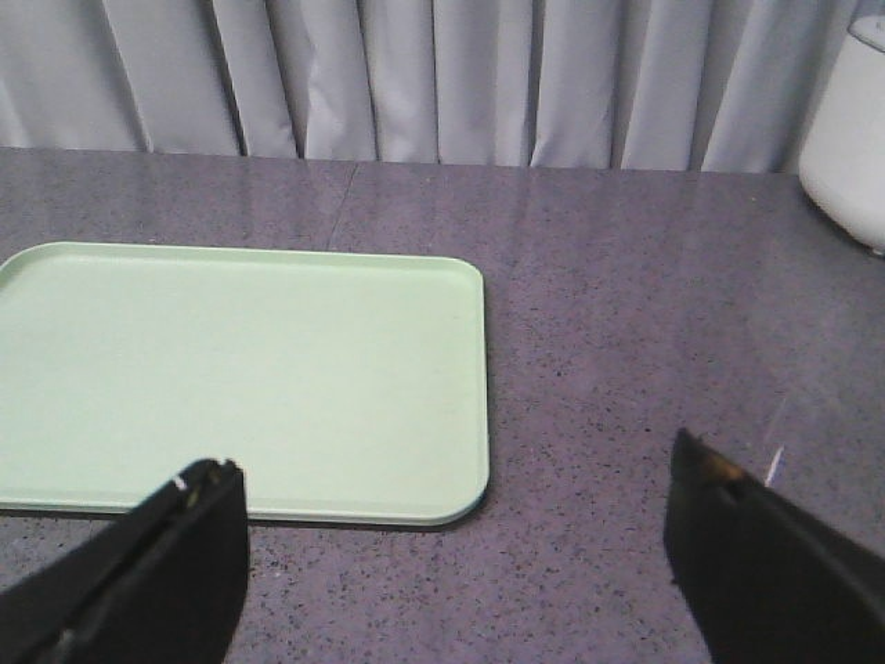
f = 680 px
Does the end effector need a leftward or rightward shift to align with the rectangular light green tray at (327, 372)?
left
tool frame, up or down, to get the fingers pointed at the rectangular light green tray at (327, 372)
down
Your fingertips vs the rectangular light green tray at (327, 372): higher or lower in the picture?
lower
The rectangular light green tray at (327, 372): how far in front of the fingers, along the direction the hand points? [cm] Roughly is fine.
31
